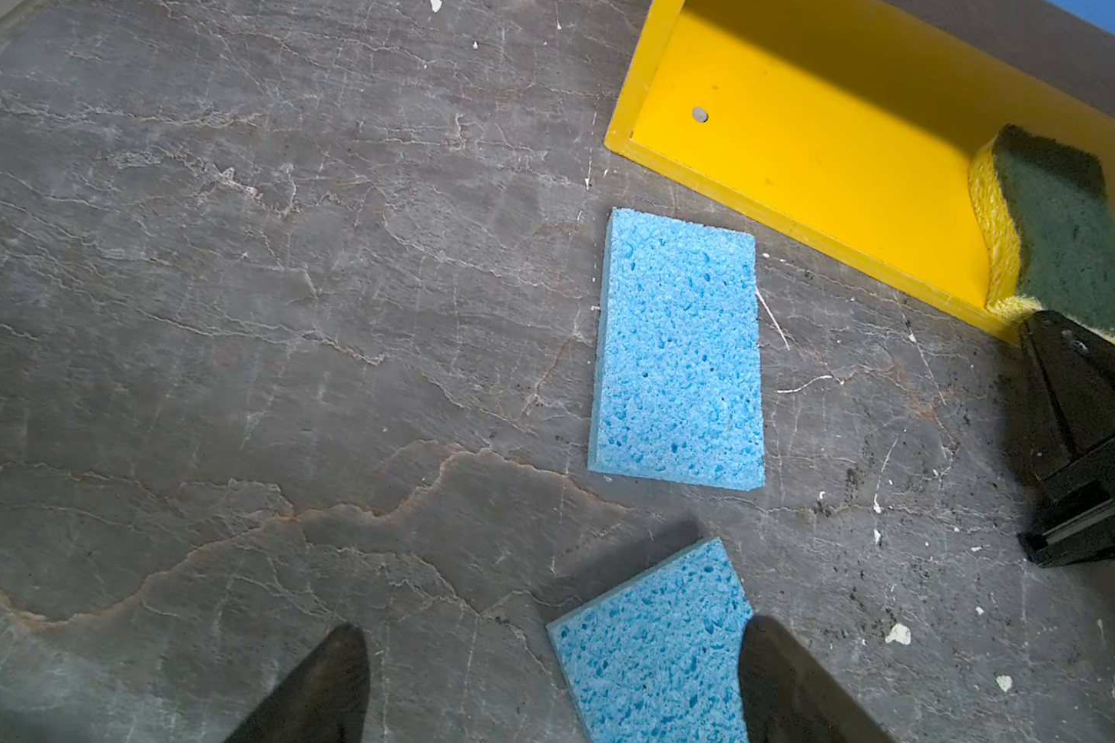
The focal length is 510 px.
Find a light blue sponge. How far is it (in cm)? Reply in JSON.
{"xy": [676, 397], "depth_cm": 23.0}
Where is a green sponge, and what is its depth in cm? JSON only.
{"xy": [1060, 265], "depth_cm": 26.8}
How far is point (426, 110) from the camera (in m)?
0.270
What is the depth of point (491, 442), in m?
0.222
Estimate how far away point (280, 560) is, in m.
0.192
